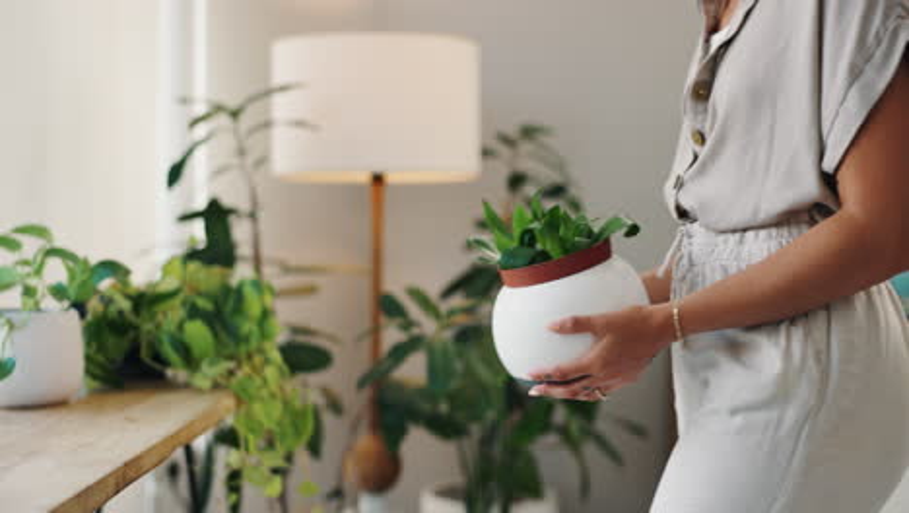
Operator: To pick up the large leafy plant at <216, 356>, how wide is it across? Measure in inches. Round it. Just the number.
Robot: 14
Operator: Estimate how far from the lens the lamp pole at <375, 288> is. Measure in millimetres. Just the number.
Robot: 3305
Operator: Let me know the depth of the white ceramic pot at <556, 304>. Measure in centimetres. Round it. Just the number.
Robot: 176
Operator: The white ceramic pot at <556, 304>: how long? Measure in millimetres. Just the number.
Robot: 185
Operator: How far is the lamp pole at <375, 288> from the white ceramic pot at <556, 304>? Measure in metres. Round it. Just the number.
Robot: 1.58
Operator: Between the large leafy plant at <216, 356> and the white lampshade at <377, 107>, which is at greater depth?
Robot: white lampshade
